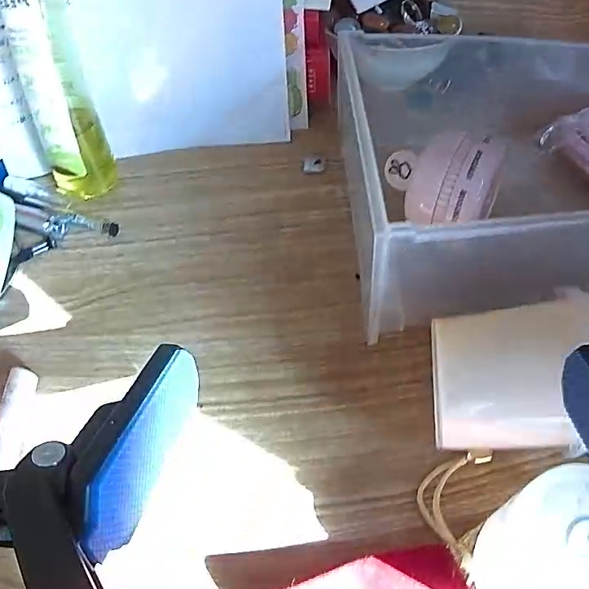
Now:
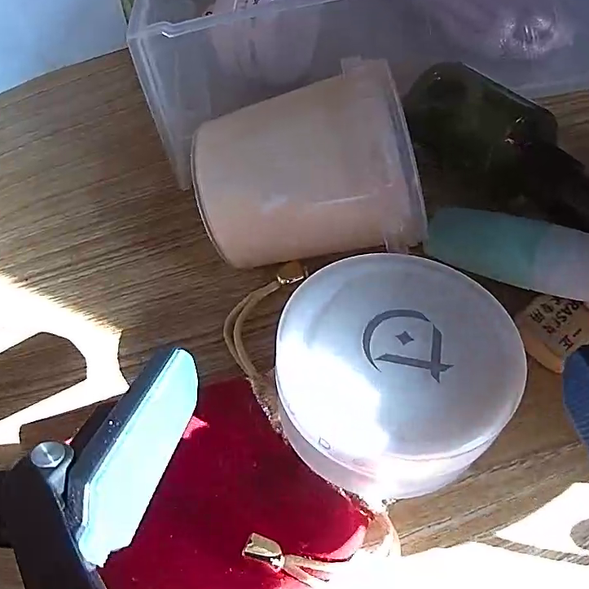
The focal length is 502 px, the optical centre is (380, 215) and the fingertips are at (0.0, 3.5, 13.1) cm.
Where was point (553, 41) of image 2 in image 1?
out of view
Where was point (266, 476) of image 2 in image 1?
out of view
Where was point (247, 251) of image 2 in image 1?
[464, 441]
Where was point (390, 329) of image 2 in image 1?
[583, 530]
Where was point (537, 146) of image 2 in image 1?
out of view
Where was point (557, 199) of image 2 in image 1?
out of view
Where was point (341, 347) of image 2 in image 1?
[550, 545]
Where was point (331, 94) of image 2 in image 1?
[557, 322]
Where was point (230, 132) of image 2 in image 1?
[466, 338]
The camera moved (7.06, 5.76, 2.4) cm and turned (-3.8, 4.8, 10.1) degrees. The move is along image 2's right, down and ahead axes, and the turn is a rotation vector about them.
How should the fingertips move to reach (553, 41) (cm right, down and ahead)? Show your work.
Match in image 1: out of view, so can't triangulate
Estimated depth ≈ 21.9 cm
Right of the camera ≈ 8.3 cm
Down from the camera ≈ -8.3 cm
Offset = (right, down, depth) − fingertips = (8.3, -8.3, 21.9) − (0.0, 3.5, 13.1) = (8.3, -11.8, 8.8) cm
Between the fingers? no
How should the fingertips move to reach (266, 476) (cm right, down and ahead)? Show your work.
Match in image 1: out of view, so can't triangulate
Estimated depth ≈ 11.9 cm
Right of the camera ≈ -3.0 cm
Down from the camera ≈ 7.0 cm
Offset = (right, down, depth) − fingertips = (-3.0, 7.0, 11.9) − (0.0, 3.5, 13.1) = (-3.0, 3.5, -1.2) cm
Between the fingers? no
